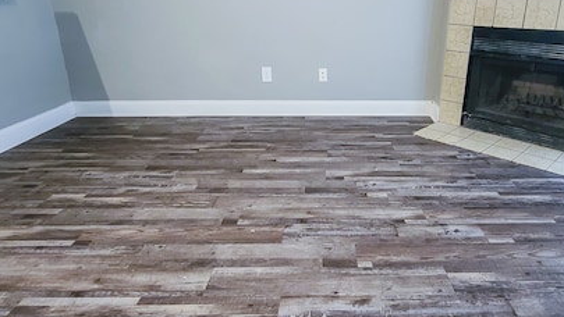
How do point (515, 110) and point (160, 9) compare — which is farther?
point (160, 9)

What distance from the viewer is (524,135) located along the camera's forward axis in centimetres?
249

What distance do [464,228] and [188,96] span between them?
2527 millimetres

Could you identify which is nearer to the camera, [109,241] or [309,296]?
[309,296]

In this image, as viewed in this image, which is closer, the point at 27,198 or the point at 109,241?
the point at 109,241

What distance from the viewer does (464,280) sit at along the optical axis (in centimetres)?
137

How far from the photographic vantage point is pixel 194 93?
3362mm

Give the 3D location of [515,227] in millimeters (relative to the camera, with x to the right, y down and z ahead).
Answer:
(1078, 318, 1631)

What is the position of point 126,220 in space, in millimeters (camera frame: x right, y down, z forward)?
(-716, 281, 1927)

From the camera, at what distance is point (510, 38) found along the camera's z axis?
2389 millimetres

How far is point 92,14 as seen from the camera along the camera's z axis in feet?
10.4

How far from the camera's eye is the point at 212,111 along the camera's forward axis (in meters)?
3.39

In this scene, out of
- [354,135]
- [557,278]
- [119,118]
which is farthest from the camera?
[119,118]

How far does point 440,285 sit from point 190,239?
3.44ft

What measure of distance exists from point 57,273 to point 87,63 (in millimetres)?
2253

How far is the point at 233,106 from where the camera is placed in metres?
3.36

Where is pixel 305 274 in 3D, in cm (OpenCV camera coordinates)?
(10, 43, 147)

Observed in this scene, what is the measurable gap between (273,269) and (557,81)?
2267mm

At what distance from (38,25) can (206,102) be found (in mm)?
1339

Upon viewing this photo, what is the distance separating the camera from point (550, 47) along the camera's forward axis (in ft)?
7.25

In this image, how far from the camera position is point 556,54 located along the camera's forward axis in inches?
86.3

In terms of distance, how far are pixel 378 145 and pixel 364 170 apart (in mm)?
436

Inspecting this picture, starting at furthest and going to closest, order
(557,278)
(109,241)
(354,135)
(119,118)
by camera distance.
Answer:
(119,118) > (354,135) > (109,241) > (557,278)
